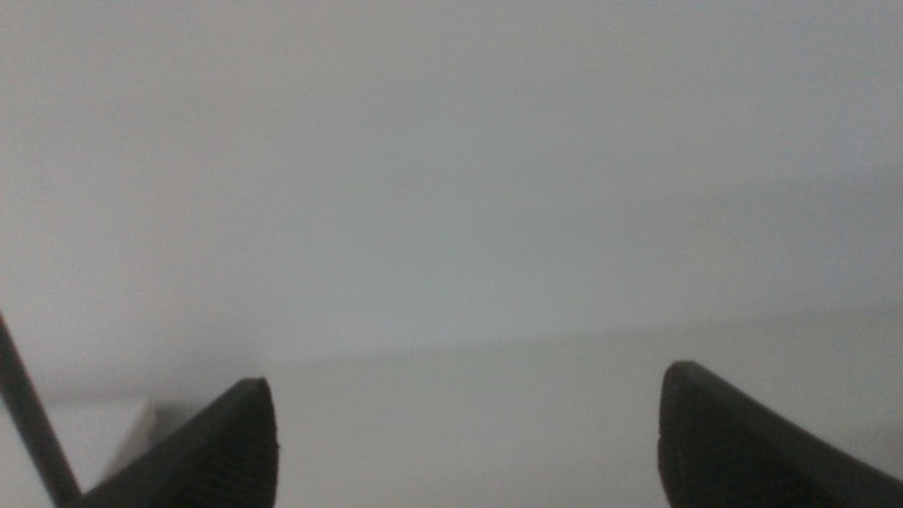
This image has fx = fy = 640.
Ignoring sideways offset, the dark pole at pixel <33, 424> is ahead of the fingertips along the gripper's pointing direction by 25 centimeters.
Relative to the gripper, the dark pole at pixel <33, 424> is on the left.
